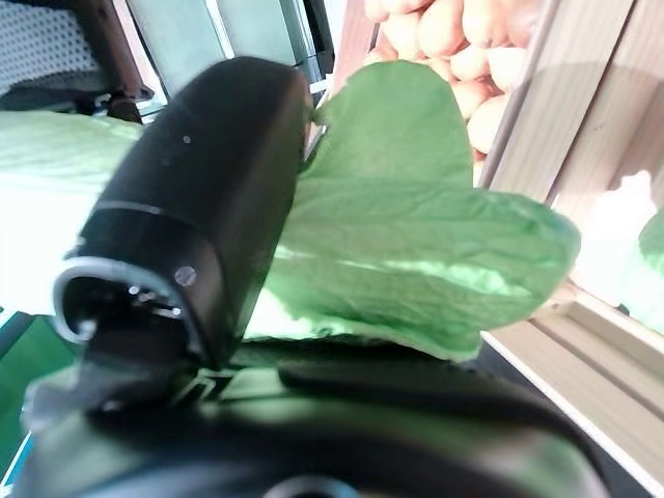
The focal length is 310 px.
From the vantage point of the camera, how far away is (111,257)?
0.05 meters

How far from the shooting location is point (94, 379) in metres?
0.05

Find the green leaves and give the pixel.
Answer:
(416, 258)
